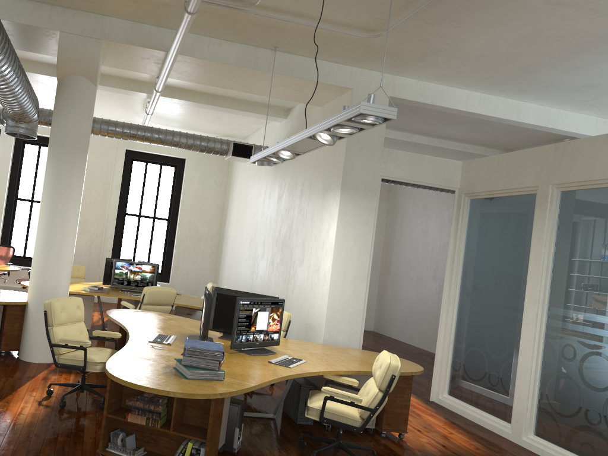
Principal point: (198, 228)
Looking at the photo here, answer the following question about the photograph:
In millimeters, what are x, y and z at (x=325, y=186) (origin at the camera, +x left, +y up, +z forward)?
(-1844, 600, 7653)

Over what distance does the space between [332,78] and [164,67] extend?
2.27m

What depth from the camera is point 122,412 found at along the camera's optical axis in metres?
4.10

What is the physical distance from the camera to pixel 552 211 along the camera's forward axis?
19.4 feet

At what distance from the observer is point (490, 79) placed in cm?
700

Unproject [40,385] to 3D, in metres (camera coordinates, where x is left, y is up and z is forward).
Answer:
(1.74, -1.72, 5.76)

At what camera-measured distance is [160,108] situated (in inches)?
428

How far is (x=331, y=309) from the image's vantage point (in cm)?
710

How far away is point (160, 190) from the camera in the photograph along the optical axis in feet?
71.2

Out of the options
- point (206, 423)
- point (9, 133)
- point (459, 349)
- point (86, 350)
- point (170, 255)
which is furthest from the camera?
point (170, 255)

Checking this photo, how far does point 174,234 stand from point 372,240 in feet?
24.0

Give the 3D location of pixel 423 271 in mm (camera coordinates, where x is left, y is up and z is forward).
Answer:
(-5463, -1063, 12829)

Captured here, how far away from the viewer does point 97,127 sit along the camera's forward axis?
367 inches

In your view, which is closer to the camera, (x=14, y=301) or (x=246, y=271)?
(x=14, y=301)

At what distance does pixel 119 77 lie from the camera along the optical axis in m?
9.09

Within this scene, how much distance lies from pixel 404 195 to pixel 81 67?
1022 centimetres

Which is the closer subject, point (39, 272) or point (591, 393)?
point (591, 393)

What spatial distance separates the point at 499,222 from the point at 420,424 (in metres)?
2.74

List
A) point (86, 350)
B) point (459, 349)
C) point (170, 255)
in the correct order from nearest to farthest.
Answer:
point (86, 350) < point (459, 349) < point (170, 255)

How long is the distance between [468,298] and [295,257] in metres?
2.53

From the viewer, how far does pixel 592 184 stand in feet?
17.9

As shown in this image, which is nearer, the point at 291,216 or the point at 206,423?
the point at 206,423

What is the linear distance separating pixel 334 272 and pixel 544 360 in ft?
8.29
